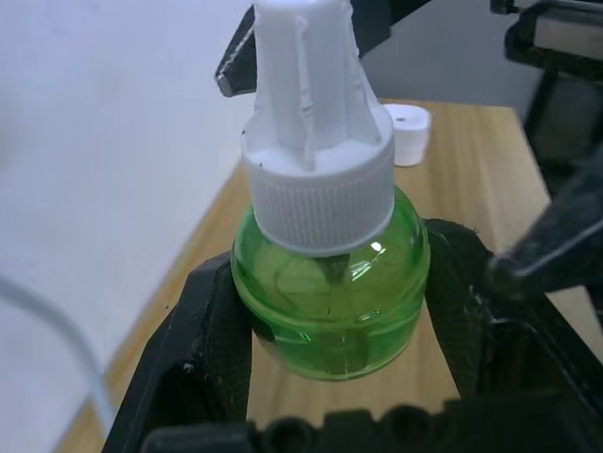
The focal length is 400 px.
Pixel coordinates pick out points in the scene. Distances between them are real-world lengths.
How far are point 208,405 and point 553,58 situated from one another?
5.23 inches

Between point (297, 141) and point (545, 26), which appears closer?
point (297, 141)

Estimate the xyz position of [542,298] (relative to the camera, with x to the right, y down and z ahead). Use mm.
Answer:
(40, 12, 66)

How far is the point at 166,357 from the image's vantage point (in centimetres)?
6.4

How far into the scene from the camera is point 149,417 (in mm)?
58

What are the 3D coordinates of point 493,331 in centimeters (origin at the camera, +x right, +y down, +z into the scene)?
(3.1, 1.7, 6.4)

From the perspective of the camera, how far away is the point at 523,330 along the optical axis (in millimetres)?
63

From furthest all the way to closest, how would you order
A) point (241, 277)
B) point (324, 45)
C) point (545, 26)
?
point (545, 26)
point (241, 277)
point (324, 45)

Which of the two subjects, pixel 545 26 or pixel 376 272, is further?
pixel 545 26

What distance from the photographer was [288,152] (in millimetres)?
64

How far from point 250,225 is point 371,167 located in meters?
0.029

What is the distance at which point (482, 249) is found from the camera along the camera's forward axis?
78 millimetres

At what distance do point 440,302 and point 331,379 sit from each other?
29mm

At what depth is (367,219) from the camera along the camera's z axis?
0.220ft

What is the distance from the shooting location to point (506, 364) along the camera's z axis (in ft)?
0.217

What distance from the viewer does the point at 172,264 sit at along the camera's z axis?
0.341m
